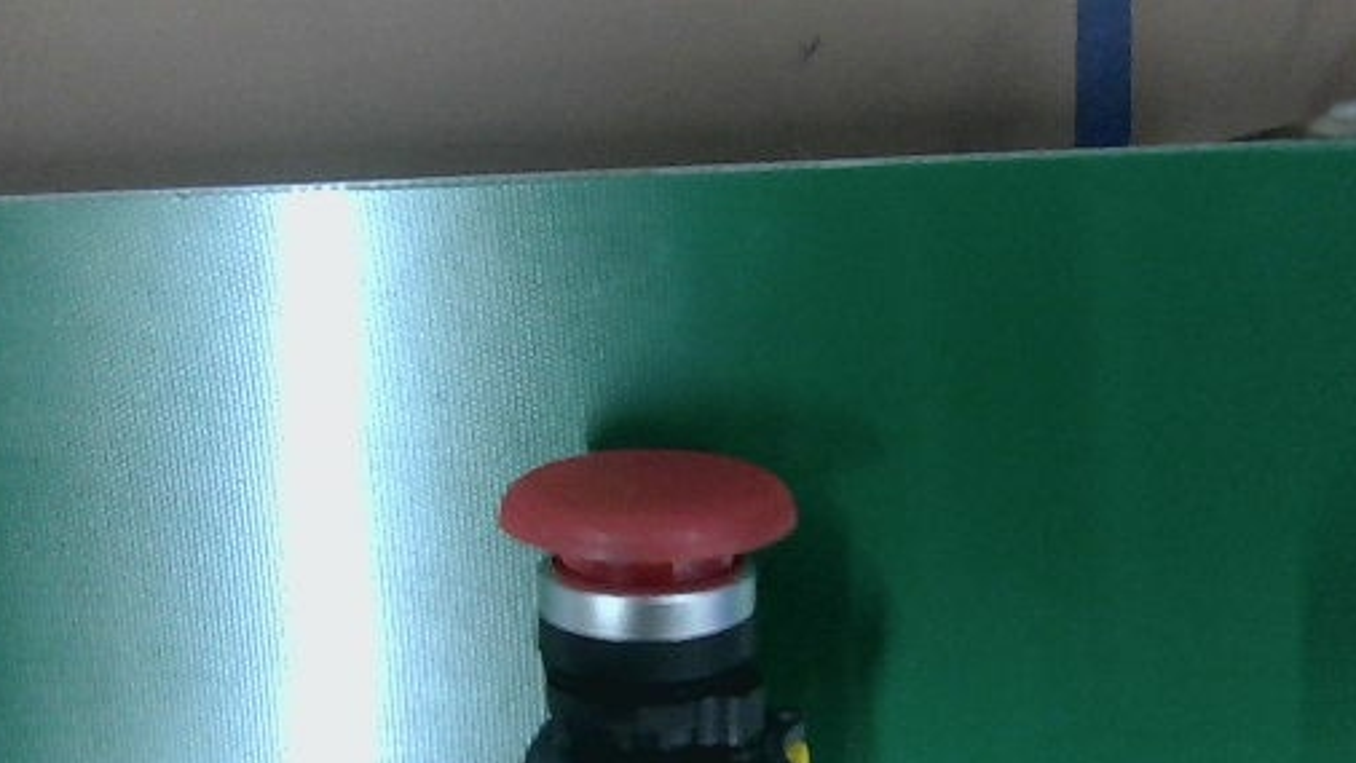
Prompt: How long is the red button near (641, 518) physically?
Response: 1.5 inches

